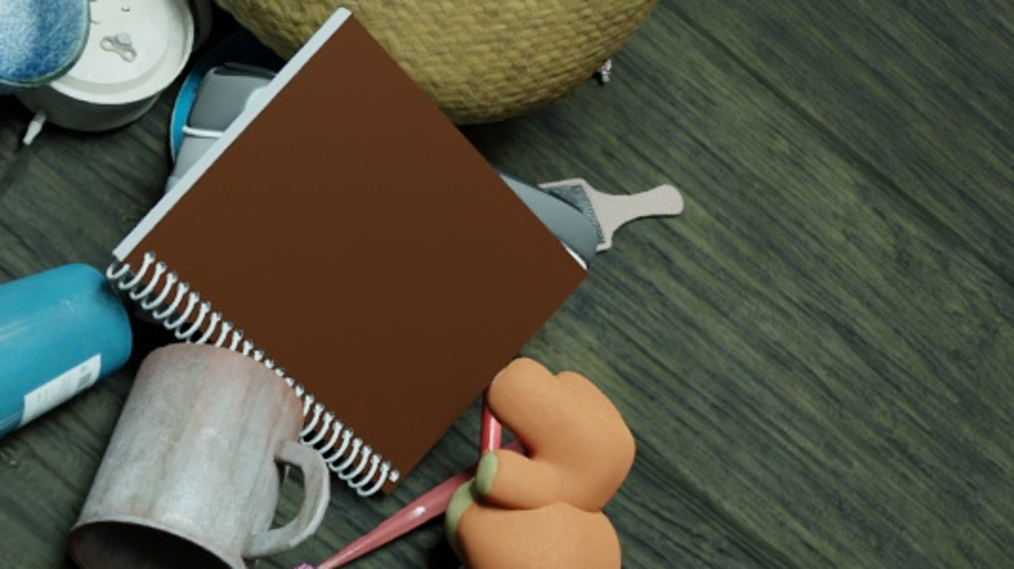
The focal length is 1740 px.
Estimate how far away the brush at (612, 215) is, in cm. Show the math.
Edge pixels: (539, 187), (683, 196)
Physical size across the view ~ 9.1 cm
Size in pixels = sqrt((683 - 539)**2 + (196 - 187)**2) = 144 px
Depth = focal length * physical size / size in pixels = 1740 * 9.1 / 144 = 110.0 cm
